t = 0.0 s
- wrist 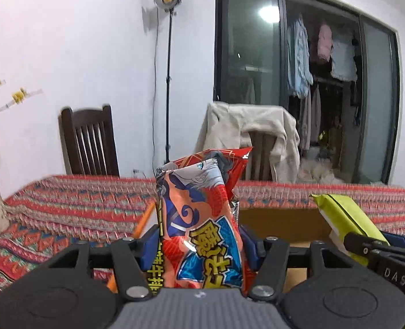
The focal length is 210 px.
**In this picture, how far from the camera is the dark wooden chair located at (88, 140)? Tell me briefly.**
Maybe 32.7 inches.

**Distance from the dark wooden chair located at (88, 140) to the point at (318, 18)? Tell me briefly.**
Best guess: 113.7 inches.

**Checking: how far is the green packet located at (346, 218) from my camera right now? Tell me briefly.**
I'd estimate 7.1 inches.

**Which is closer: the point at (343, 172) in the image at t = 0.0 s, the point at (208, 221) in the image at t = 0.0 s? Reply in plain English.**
Going with the point at (208, 221) in the image at t = 0.0 s.

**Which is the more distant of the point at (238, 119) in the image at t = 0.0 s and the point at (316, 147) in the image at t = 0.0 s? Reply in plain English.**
Looks like the point at (316, 147) in the image at t = 0.0 s.

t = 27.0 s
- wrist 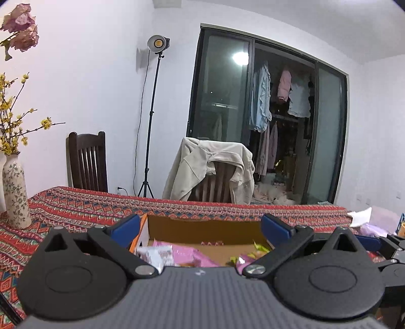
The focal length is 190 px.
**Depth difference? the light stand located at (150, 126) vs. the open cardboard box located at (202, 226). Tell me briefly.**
52.7 inches farther.

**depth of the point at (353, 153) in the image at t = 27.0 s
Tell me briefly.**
The depth is 85.9 inches.

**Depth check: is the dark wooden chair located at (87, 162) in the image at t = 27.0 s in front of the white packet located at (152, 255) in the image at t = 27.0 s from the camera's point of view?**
no

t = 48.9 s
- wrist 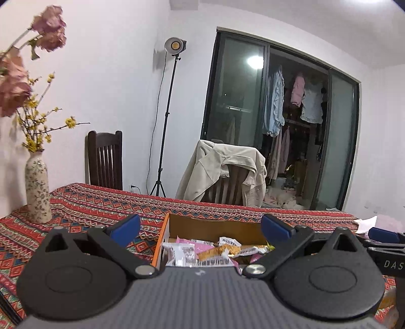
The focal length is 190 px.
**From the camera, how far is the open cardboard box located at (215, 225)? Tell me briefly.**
Its depth is about 18.0 inches.

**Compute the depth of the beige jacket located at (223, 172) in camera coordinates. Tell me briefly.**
Somewhere near 50.3 inches.

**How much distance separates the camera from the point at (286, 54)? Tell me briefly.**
Close to 80.0 inches.

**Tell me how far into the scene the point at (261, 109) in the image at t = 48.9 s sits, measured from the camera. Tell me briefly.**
81.2 inches.

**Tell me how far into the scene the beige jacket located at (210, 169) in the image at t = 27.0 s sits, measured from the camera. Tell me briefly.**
About 49.4 inches from the camera.

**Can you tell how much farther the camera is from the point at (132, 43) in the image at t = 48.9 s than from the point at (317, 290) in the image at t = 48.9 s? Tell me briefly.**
Looks like 39.3 inches.

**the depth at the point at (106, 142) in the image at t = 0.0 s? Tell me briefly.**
39.9 inches or so.

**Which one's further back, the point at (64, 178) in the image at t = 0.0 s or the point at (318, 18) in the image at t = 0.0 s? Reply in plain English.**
Farther: the point at (318, 18) in the image at t = 0.0 s

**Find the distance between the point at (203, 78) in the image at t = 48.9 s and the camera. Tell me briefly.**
Depth: 72.8 inches.

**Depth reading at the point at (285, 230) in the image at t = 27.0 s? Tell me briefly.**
Somewhere near 3.9 inches.

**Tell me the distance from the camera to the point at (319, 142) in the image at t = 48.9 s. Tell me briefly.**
Depth: 128.5 inches.

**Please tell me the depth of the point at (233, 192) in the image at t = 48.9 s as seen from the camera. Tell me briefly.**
Looks like 52.1 inches.

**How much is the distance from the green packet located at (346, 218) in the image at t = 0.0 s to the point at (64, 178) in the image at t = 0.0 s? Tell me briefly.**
The distance is about 27.9 inches.

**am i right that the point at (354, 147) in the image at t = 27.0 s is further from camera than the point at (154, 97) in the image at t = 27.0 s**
yes

